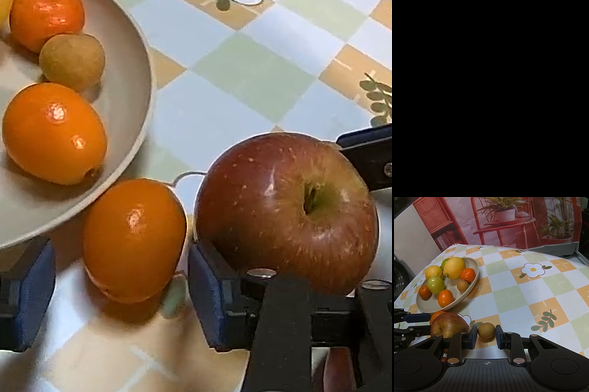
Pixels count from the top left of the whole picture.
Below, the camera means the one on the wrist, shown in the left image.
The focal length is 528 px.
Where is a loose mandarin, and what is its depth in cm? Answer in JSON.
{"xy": [135, 238], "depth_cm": 15.6}
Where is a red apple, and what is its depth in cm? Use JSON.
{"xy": [283, 206], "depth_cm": 15.7}
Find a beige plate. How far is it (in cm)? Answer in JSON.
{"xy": [121, 44], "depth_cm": 25.1}
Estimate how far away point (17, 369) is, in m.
0.160
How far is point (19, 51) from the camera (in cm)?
25.6
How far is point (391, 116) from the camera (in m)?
0.281
